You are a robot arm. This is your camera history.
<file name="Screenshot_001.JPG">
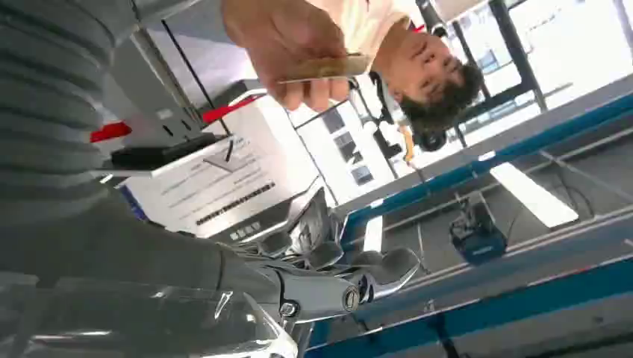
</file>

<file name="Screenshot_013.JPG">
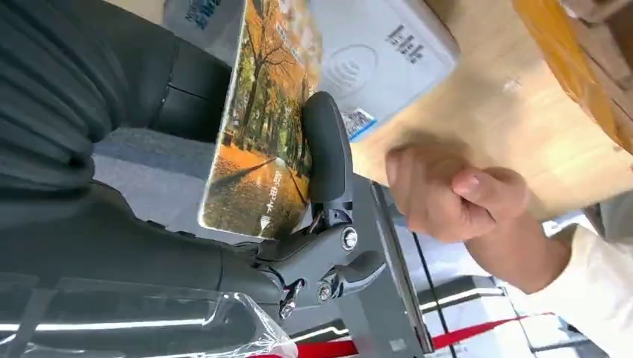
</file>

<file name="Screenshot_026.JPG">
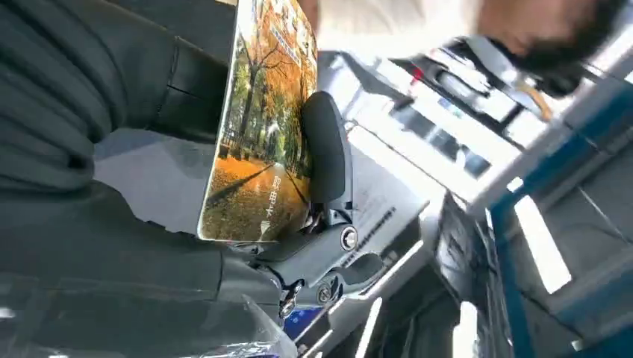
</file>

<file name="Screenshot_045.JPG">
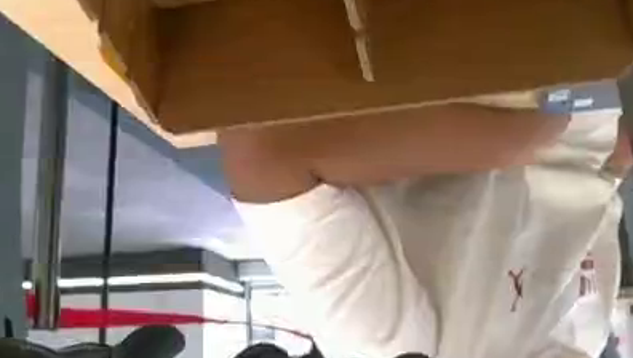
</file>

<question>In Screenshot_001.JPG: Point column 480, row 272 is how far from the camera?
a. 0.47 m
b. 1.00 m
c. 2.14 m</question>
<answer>c.</answer>
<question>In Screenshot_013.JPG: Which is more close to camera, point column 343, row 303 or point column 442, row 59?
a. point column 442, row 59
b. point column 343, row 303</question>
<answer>a.</answer>
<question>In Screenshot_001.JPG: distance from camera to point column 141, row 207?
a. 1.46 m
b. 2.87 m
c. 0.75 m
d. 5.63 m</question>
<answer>d.</answer>
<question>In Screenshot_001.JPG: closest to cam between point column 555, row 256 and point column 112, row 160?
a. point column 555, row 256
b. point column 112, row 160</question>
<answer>b.</answer>
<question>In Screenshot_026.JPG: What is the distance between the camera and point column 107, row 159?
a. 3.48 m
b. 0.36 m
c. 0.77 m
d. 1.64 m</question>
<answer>d.</answer>
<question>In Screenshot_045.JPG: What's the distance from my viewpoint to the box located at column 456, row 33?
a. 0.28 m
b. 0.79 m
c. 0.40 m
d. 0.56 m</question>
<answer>a.</answer>
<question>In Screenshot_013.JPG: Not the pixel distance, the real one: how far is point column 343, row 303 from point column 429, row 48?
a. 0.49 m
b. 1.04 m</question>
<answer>b.</answer>
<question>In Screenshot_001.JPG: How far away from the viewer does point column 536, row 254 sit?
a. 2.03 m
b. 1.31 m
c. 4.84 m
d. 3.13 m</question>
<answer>a.</answer>
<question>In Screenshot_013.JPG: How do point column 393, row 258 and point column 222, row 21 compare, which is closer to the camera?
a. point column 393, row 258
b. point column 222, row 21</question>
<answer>b.</answer>
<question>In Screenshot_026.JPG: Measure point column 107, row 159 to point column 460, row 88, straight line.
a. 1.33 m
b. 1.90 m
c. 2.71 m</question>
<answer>b.</answer>
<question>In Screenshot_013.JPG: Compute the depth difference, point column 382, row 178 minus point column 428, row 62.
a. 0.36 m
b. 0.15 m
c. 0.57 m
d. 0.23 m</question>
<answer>b.</answer>
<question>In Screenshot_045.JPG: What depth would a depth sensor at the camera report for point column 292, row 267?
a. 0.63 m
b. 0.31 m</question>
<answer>a.</answer>
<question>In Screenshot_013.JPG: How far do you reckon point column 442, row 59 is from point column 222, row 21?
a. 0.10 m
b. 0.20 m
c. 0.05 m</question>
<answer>a.</answer>
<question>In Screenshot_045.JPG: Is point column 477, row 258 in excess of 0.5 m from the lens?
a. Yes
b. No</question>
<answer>a.</answer>
